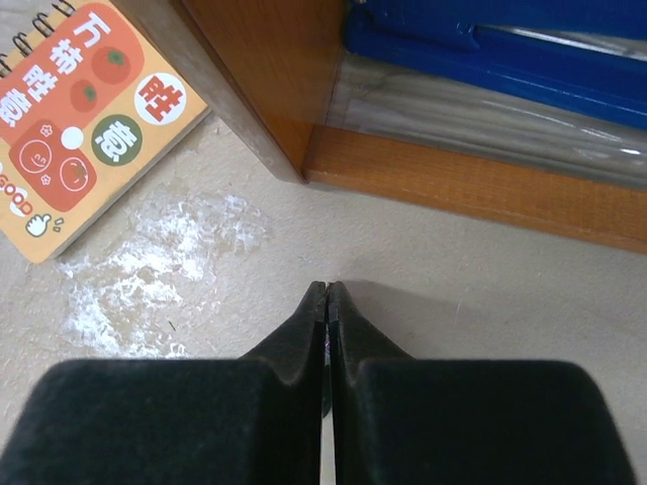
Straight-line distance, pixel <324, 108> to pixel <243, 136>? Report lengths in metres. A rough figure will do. Best guess: 0.06 m.
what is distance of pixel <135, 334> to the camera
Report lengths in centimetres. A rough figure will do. The camera is 17 cm from pixel <135, 334>.
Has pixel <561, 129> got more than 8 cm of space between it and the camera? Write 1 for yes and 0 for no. 1
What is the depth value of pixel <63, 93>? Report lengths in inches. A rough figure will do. It's 7 in away.
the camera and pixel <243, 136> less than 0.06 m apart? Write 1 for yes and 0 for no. 0
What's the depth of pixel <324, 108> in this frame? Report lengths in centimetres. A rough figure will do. 15 cm or so.
